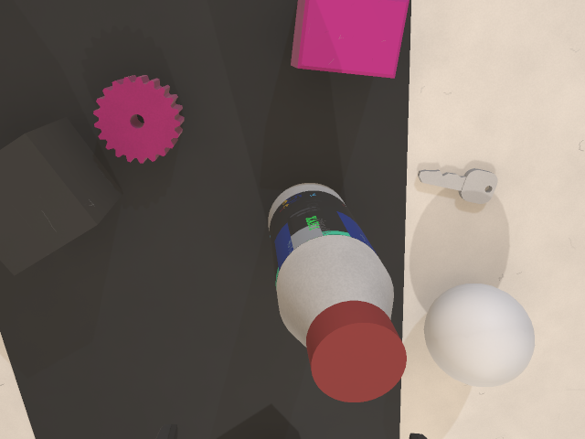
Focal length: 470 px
How much more distant from the viewpoint is the ball seen at (479, 335) than the bottle seen at (335, 294)? No need to be exact.
~9 cm
How far do you reckon the bottle seen at (335, 294) is from the gear seen at (128, 124)? No need to be exact.
~13 cm
Based on this photo, what's the distance between the key seen at (463, 184) and the block seen at (349, 36)? No need to be exact.
~11 cm
How distant is the ball seen at (479, 335) from pixel (345, 283)? No need to be exact.
~12 cm
